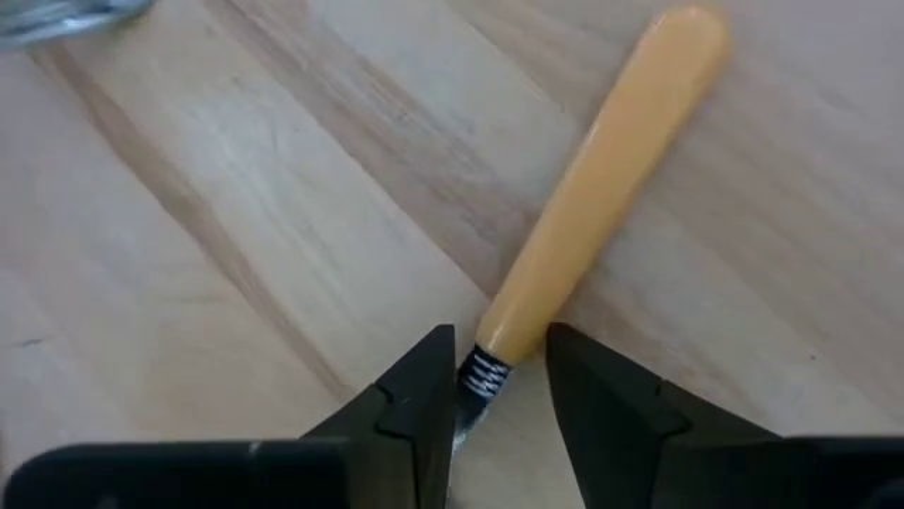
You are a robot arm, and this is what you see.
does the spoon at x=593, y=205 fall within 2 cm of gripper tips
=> no
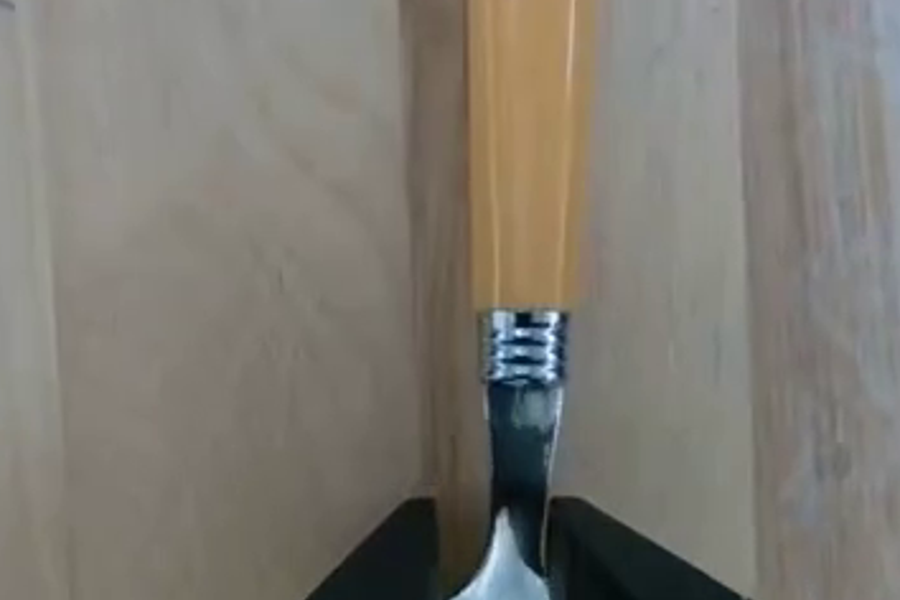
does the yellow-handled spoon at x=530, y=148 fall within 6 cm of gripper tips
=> yes
